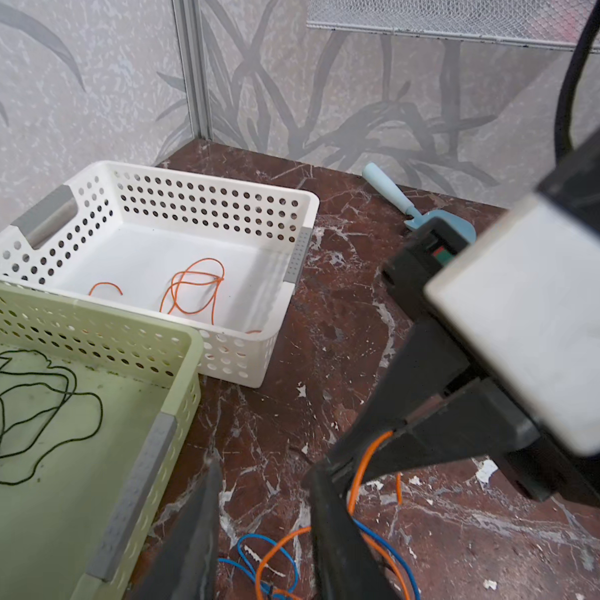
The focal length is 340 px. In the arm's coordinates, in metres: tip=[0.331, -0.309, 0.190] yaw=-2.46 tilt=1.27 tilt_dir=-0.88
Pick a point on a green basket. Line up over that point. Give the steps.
Green basket: at (181, 342)
Spot straight below the gripper: (273, 589)
Offset right in the image ≈ -0.069 m
Offset up in the image ≈ 0.134 m
Image right, in the arm's axes = (cos(yaw), sin(yaw)) = (cos(-2.46), sin(-2.46)) = (-0.777, -0.630)
Image up, in the arm's axes = (-sin(yaw), cos(yaw)) = (0.630, -0.777)
Move = offset right × image right + offset up × image up = -0.069 × (-0.777, -0.630) + 0.134 × (0.630, -0.777) = (0.138, -0.061) m
Goal = tip + move = (0.331, -0.309) + (0.138, -0.061) = (0.469, -0.370) m
Length of the move = √(0.138² + (-0.061)²) = 0.151 m
Lined up before moving (within 0.02 m)? 0.151 ≥ 0.02, so no
